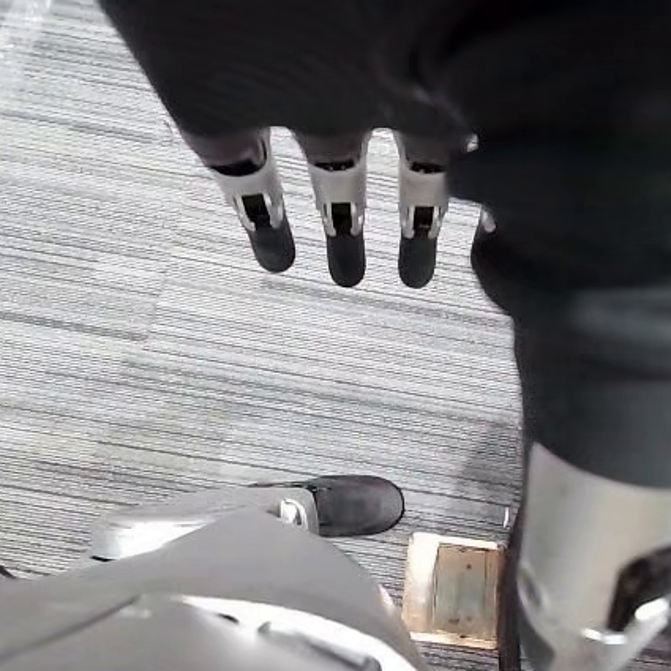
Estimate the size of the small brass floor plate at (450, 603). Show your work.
Physical size ~ 11.0 cm
Edge pixels: (447, 643), (457, 538)
Apparent size = sqrt((457 - 447)**2 + (643 - 538)**2) = 105 px
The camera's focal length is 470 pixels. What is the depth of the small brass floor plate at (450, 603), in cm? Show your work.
Distance = focal length * physical size / apparent size = 470 * 11.0 / 105 = 49.2 cm
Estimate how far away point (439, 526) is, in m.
0.540
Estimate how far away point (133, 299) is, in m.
0.575
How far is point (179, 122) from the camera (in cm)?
9.0
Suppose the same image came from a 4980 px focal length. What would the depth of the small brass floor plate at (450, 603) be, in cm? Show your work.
Distance = focal length * physical size / apparent size = 4980 * 11.0 / 105 = 521.7 cm
